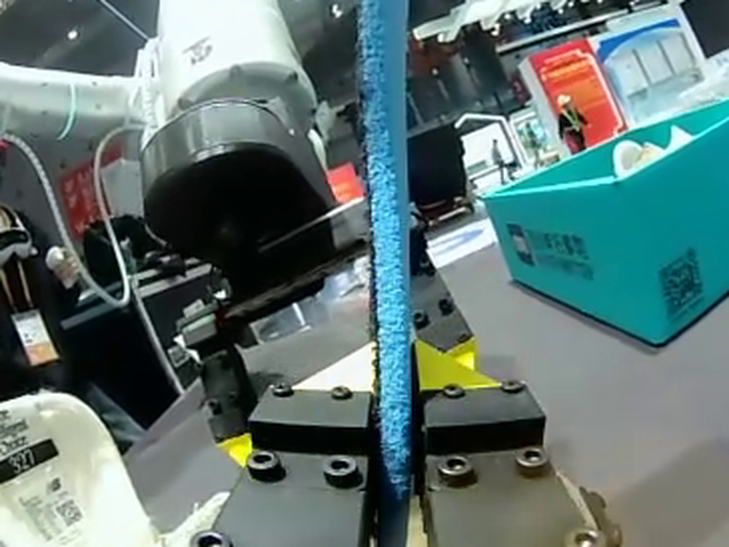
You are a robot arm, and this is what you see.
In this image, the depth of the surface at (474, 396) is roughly 0.087 meters.
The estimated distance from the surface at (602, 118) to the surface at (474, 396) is 7.074 meters.
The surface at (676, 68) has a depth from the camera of 5.075 meters.
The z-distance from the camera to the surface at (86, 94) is 0.473 meters.
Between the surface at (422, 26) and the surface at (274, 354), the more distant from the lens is the surface at (422, 26).
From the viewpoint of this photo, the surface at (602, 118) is 5.611 meters away.
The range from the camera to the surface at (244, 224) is 0.171 meters.
